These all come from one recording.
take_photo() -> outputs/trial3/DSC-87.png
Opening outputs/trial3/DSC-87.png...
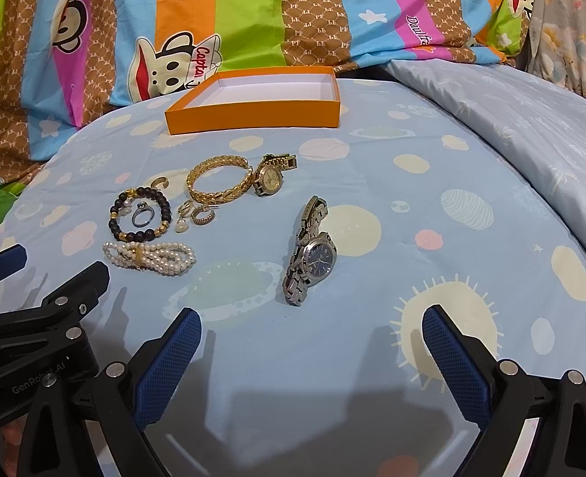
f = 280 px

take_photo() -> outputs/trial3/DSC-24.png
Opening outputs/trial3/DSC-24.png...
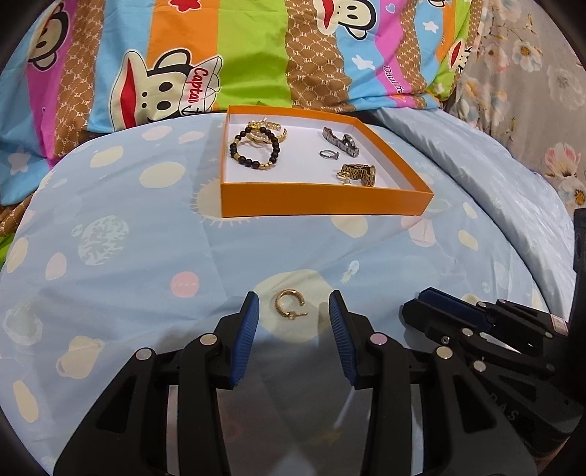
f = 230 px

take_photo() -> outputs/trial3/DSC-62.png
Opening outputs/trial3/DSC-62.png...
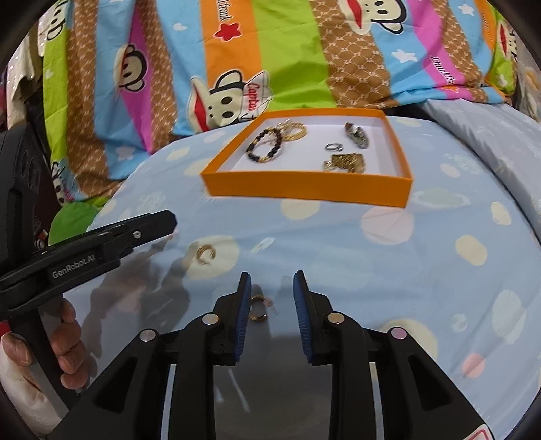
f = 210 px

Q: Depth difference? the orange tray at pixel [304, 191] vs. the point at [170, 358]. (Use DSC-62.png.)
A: 4.9 in
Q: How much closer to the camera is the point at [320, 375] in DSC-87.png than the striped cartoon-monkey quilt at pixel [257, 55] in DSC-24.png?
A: 8.1 in
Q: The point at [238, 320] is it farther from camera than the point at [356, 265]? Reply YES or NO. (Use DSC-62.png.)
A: NO
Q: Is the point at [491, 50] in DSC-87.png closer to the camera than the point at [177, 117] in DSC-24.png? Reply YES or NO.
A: NO
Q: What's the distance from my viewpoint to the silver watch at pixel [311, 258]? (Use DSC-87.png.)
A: 5.8 in
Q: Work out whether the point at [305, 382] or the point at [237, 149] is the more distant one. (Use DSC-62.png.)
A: the point at [237, 149]
